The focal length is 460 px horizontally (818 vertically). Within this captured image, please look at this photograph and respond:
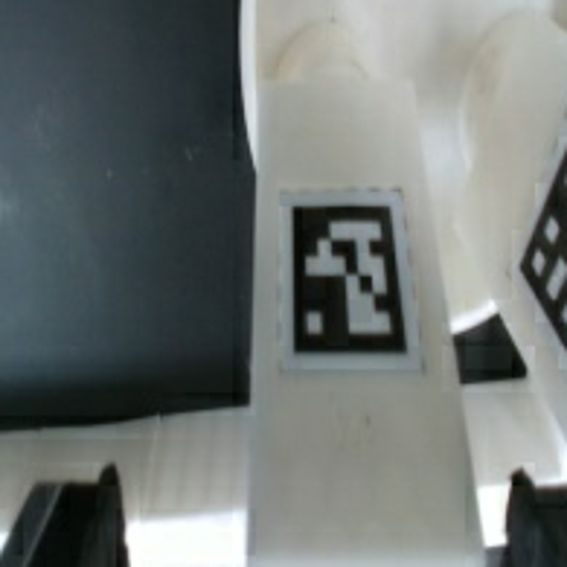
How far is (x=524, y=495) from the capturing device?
0.248 ft

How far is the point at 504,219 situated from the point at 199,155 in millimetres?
95

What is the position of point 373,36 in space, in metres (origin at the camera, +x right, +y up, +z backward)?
(0.026, 0.041, -0.134)

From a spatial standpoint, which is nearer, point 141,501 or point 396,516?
point 396,516

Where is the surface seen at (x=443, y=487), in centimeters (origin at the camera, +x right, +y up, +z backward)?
(2.5, -1.8, -7.3)

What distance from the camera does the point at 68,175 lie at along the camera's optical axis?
0.519 ft

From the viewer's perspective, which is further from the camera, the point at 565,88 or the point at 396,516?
the point at 565,88

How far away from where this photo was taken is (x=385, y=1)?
130 mm

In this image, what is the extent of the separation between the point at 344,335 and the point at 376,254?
0.52 inches

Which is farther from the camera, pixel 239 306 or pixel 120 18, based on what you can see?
pixel 239 306

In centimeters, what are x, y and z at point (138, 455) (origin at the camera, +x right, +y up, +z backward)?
(-5.9, -3.9, -18.6)

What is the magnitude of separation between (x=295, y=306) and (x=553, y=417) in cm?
6.1

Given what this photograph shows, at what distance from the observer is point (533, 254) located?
0.350 ft

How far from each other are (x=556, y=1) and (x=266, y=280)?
0.338 ft

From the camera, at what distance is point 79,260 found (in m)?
0.17

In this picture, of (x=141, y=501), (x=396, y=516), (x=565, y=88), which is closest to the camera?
(x=396, y=516)

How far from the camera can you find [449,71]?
13.7cm

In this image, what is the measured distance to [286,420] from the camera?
7.7 cm

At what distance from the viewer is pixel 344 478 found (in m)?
0.07

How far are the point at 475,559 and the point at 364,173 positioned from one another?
0.157ft

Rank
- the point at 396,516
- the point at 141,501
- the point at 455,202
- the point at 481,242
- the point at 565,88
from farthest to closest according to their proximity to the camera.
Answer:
the point at 141,501
the point at 455,202
the point at 481,242
the point at 565,88
the point at 396,516

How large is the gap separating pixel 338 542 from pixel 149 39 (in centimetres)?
10.9

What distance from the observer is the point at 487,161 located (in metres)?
0.12
